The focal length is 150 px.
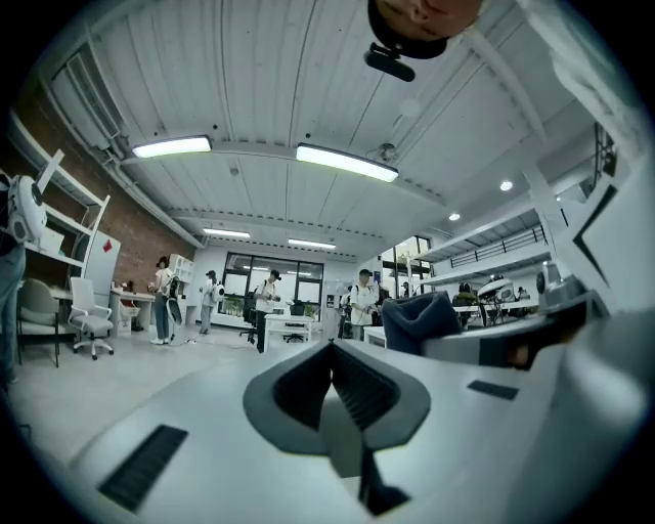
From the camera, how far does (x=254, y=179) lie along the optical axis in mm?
2226

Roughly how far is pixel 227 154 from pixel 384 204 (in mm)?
2621

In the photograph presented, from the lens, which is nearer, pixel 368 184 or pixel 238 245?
pixel 368 184

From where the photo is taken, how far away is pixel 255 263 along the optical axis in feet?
15.46

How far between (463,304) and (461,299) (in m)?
0.09

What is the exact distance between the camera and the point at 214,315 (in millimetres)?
4121

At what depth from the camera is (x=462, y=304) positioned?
1.66 meters

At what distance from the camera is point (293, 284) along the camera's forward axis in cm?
488.6

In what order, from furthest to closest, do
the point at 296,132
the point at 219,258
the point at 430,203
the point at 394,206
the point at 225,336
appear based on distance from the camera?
the point at 219,258 → the point at 225,336 → the point at 394,206 → the point at 430,203 → the point at 296,132

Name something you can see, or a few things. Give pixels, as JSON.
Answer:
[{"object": "cloth", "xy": [420, 320]}]

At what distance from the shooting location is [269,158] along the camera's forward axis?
5.171 ft

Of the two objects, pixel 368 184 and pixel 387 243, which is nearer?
pixel 368 184

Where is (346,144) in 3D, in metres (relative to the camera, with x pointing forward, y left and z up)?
(1.626, -0.225, 1.458)

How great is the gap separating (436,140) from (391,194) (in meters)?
1.15

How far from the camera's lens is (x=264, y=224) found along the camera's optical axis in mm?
3384

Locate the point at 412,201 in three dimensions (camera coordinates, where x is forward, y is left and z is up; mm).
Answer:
(2506, -1549, 1129)

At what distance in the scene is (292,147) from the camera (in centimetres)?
167.5

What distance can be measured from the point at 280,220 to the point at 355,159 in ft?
8.17
